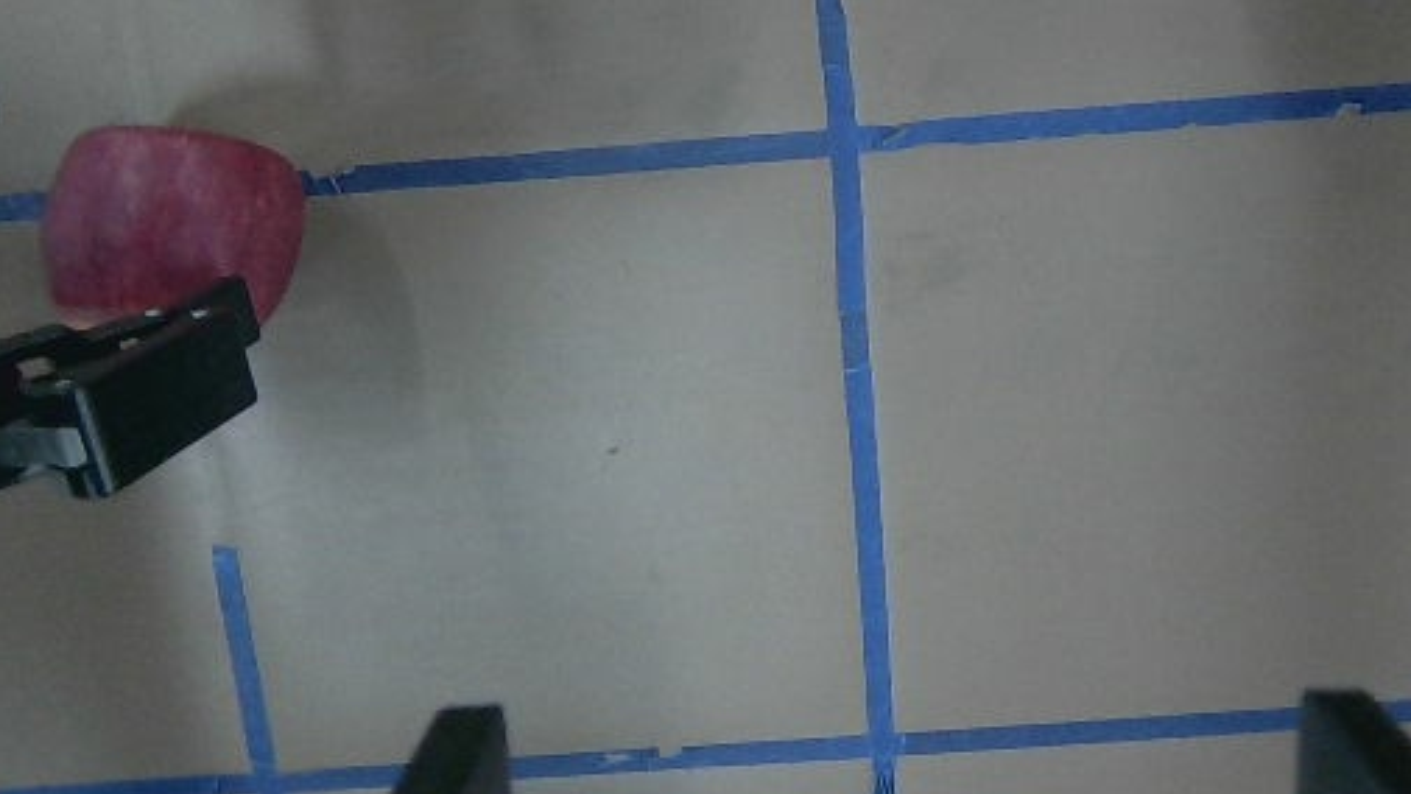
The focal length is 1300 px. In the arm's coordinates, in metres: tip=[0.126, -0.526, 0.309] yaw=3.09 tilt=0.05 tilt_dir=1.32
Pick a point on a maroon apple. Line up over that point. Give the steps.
Maroon apple: pixel (157, 216)
Spot straight below the gripper: (847, 294)
Offset right in the picture ~ -0.214 m
Offset up in the picture ~ 0.040 m
Picture right, in the arm's axes = (cos(yaw), sin(yaw)) = (cos(3.09), sin(3.09)) = (-0.999, 0.052)
Picture up, in the arm's axes = (-sin(yaw), cos(yaw)) = (-0.052, -0.999)
Move = offset right * picture right + offset up * picture up = -0.214 * (-0.999, 0.052) + 0.040 * (-0.052, -0.999) = (0.212, -0.051) m
Goal = tip + move = (0.126, -0.526) + (0.212, -0.051) = (0.338, -0.577) m
Distance to move = sqrt(0.212**2 + (-0.051)**2) = 0.218 m
Lined up already (within 0.02 m)? 0.218 >= 0.02, so no
